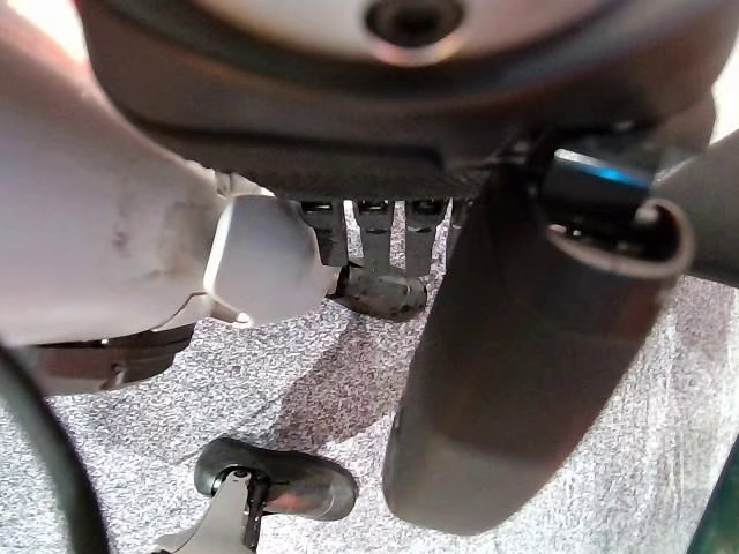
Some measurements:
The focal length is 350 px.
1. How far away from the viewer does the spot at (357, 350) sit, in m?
0.449 m
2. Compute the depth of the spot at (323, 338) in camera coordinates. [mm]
446 mm
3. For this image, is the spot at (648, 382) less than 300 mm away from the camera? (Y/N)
N
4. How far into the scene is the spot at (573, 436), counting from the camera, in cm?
6.4 cm
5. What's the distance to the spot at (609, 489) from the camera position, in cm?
46.9 cm
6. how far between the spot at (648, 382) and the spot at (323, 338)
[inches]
17.1 in
